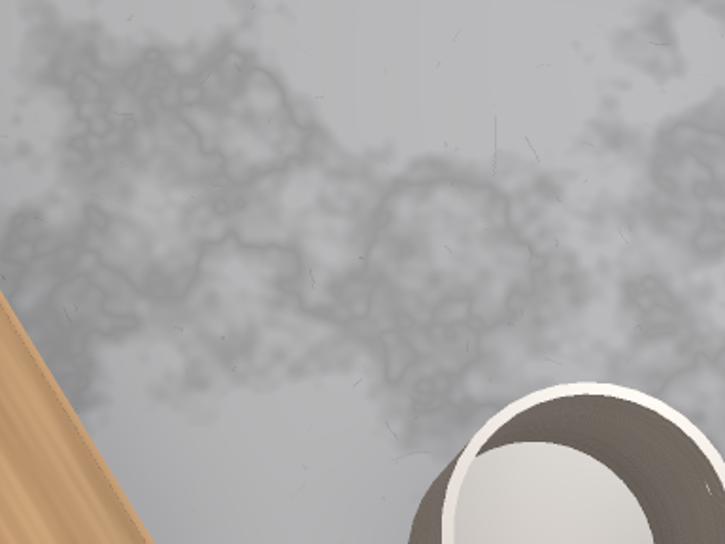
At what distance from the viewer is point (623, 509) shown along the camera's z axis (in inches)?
18.11

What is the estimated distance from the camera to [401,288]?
1.564 ft

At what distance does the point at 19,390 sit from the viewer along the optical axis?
456mm

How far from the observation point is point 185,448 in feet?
1.505

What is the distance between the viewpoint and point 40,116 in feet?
1.582

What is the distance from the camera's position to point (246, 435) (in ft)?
1.513

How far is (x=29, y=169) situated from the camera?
0.477 m
